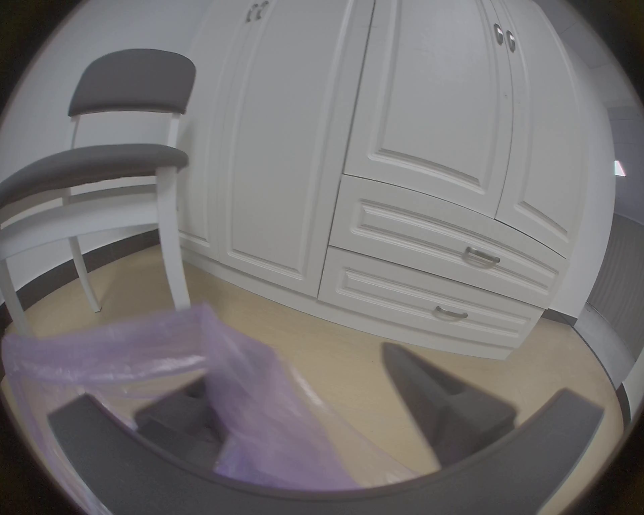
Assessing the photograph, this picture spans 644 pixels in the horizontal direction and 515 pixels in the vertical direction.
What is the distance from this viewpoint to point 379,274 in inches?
17.73

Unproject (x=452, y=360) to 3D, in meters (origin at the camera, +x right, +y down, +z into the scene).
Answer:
(0.438, 0.343, 0.445)

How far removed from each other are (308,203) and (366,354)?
453 millimetres

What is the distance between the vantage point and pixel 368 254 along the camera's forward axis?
1.434 feet

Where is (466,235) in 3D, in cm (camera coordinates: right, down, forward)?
(35.2, -5.4, 34.6)

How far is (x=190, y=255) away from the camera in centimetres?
67.3

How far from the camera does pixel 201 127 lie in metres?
0.438

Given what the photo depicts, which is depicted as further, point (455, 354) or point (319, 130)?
point (455, 354)

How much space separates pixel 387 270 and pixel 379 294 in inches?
3.05

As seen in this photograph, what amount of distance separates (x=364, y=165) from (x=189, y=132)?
0.647 m

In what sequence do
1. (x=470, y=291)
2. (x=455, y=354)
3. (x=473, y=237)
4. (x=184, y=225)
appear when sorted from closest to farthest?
(x=473, y=237), (x=470, y=291), (x=455, y=354), (x=184, y=225)

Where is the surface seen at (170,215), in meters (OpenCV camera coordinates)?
(-0.193, -0.054, 0.174)

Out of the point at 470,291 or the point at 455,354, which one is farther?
the point at 455,354

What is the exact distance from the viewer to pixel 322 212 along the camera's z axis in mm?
436

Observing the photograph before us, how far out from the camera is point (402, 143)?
32.8cm

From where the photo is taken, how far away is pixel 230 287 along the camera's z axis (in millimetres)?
628

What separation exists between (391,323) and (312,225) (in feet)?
1.234

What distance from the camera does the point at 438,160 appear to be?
317 mm

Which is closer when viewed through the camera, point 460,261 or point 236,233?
point 460,261

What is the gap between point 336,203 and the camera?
1.361ft

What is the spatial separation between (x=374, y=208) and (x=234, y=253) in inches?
18.83

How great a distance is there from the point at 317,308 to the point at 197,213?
56.8 cm

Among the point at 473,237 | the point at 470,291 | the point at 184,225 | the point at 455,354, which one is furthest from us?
the point at 184,225
